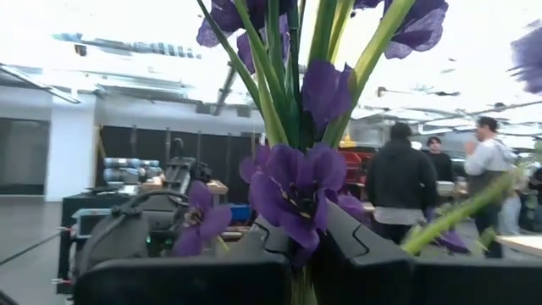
> Taking 0.7 meters as the threshold, is point (125,217) beyond it from the camera? (yes/no)
no
> Guess how far point (40,70) is from the lens.
around 4.11 meters
> Let me check the distance from point (136,15) to point (187,46).
around 0.71 meters
> Work out how far point (2,162) is from the camera's viewpoint.
around 4.26 meters
